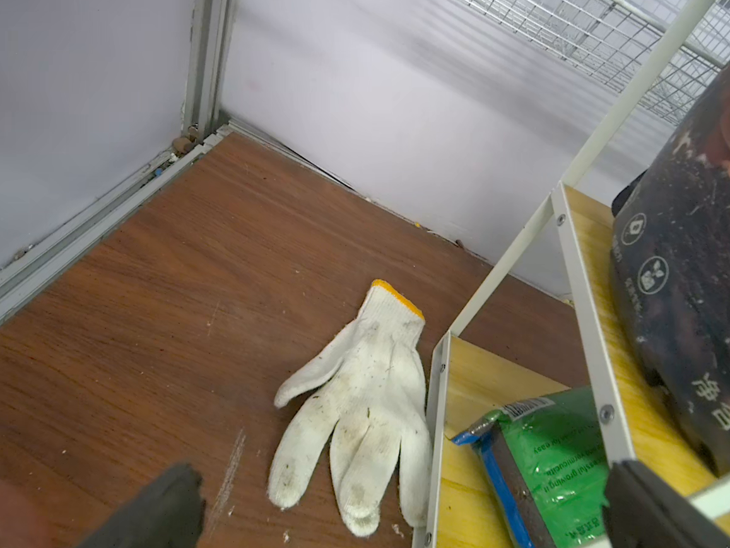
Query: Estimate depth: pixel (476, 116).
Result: 48.0 centimetres.
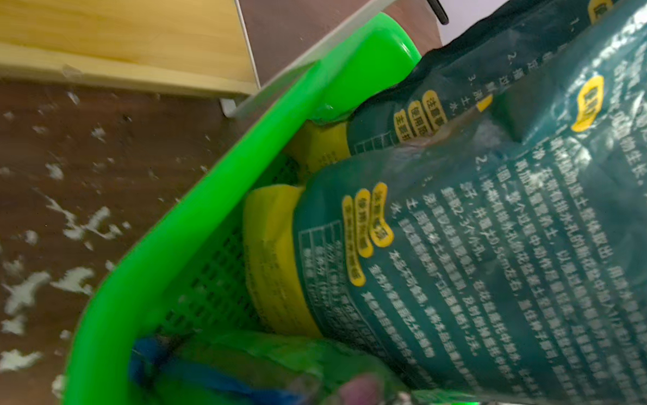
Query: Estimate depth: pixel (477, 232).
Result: 13.6 centimetres.
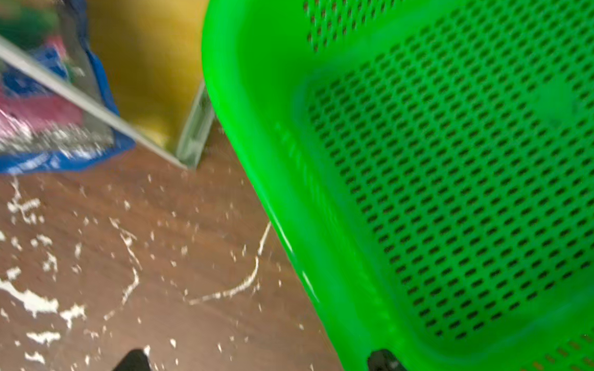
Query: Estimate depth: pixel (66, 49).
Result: 17.0 centimetres.
